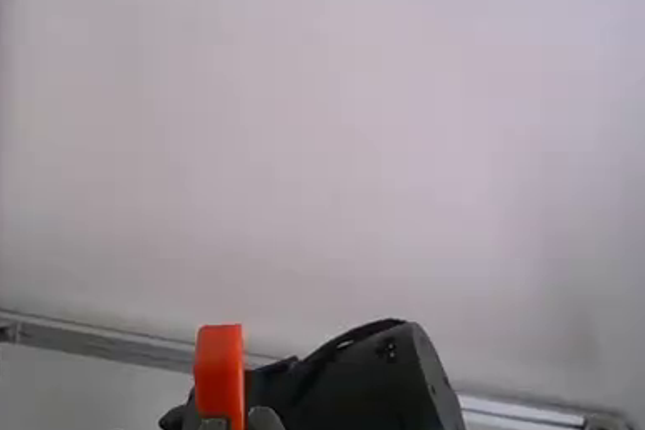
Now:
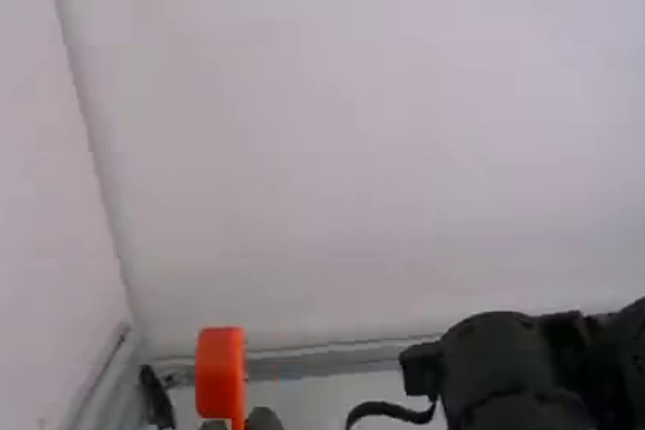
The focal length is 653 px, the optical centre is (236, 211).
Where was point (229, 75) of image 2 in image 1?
[155, 50]
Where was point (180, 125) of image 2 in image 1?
[92, 83]
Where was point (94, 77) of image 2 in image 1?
[18, 5]
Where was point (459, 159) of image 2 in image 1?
[344, 200]
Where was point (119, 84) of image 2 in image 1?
[42, 21]
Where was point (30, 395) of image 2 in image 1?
out of view
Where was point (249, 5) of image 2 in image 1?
out of view
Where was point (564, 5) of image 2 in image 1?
[475, 92]
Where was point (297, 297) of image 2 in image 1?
[155, 285]
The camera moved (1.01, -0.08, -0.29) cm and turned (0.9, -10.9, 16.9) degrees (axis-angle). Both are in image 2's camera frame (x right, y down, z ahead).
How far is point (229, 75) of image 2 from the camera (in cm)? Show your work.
In image 1: (155, 50)
Lens distortion: small
Without the rotation = (155, 50) rotated by (-0.9, 10.9, -16.9) degrees = (237, 74)
Shift in x = 237 - 229 = 8 px, too small to triangulate
Depth ≈ 87.1 cm
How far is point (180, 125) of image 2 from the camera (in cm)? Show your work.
In image 1: (92, 83)
Lens distortion: small
Without the rotation = (92, 83) rotated by (-0.9, 10.9, -16.9) degrees = (189, 125)
Shift in x = 189 - 180 = 9 px, too small to triangulate
Depth ≈ 90.1 cm
